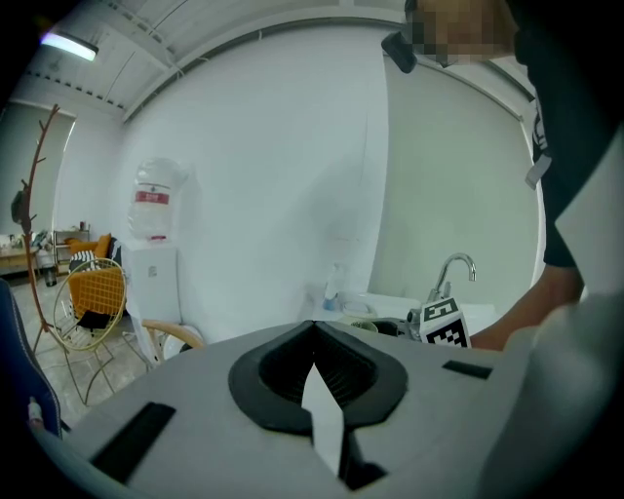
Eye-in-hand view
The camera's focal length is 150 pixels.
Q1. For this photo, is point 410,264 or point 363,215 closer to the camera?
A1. point 363,215

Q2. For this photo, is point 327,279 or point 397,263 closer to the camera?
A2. point 327,279

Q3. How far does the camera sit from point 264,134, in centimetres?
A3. 58.1

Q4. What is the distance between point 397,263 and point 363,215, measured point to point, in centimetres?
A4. 32.7

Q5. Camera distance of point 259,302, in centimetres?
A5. 62.9

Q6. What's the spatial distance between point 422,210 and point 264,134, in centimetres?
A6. 86.0

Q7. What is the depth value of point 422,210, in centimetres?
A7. 63.1

